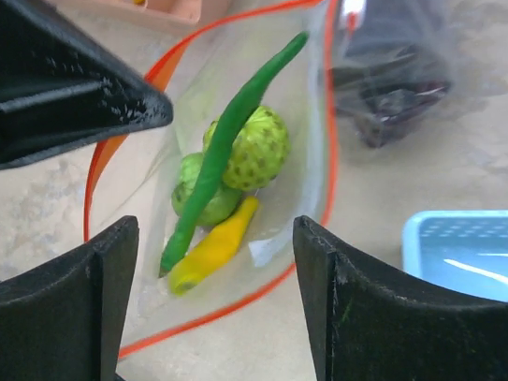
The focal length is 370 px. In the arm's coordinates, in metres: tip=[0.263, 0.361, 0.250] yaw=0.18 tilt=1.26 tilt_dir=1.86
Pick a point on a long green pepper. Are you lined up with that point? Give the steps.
Long green pepper: at (214, 160)
Spot straight below the gripper: (290, 280)
Gap right in the image ≈ -0.035 m
Gap up in the image ≈ 0.075 m
Image right, in the arm's axes = (cos(yaw), sin(yaw)) = (cos(0.18), sin(0.18)) = (0.984, 0.179)
Image up, in the arm's axes = (-sin(yaw), cos(yaw)) = (-0.179, 0.984)
Move = gap right · image right + gap up · image up = -0.035 · (0.984, 0.179) + 0.075 · (-0.179, 0.984) = (-0.048, 0.068) m
Goal = tip + move = (0.263, 0.361) + (-0.048, 0.068) = (0.215, 0.429) m
Length of the move = √((-0.048)² + 0.068²) = 0.083 m
Lined up (within 0.02 m)? 0.083 ≥ 0.02, so no
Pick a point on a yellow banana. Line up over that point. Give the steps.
Yellow banana: at (214, 247)
Spot straight below the gripper: (290, 280)
Gap right in the image ≈ -0.052 m
Gap up in the image ≈ 0.022 m
Image right, in the arm's axes = (cos(yaw), sin(yaw)) = (cos(0.18), sin(0.18)) = (0.984, 0.179)
Image up, in the arm's axes = (-sin(yaw), cos(yaw)) = (-0.179, 0.984)
Move = gap right · image right + gap up · image up = -0.052 · (0.984, 0.179) + 0.022 · (-0.179, 0.984) = (-0.055, 0.012) m
Goal = tip + move = (0.263, 0.361) + (-0.055, 0.012) = (0.208, 0.373) m
Length of the move = √((-0.055)² + 0.012²) = 0.056 m
Lined up to begin with (within 0.02 m)? 0.056 ≥ 0.02, so no
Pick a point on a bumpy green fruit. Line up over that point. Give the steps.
Bumpy green fruit: at (258, 152)
Spot straight below the gripper: (290, 280)
Gap right in the image ≈ -0.007 m
Gap up in the image ≈ 0.092 m
Image right, in the arm's axes = (cos(yaw), sin(yaw)) = (cos(0.18), sin(0.18)) = (0.984, 0.179)
Image up, in the arm's axes = (-sin(yaw), cos(yaw)) = (-0.179, 0.984)
Move = gap right · image right + gap up · image up = -0.007 · (0.984, 0.179) + 0.092 · (-0.179, 0.984) = (-0.023, 0.089) m
Goal = tip + move = (0.263, 0.361) + (-0.023, 0.089) = (0.240, 0.450) m
Length of the move = √((-0.023)² + 0.089²) = 0.092 m
Lined up to begin with (within 0.02 m)? 0.092 ≥ 0.02, so no
